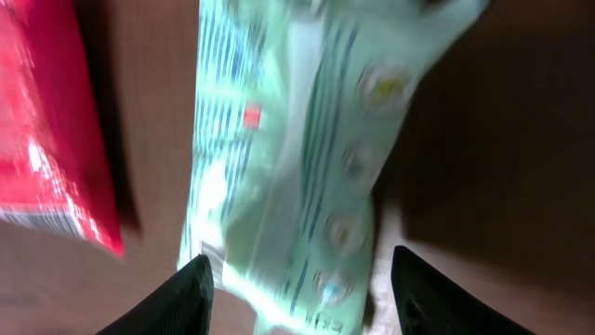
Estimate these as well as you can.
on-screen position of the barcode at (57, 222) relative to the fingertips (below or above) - above
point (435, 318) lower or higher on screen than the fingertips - lower
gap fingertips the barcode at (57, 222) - 11.7 cm
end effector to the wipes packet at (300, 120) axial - 1.6 cm
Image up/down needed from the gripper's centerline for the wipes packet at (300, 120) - up
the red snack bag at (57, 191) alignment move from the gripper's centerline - 10.4 cm to the left, 0.7 cm up
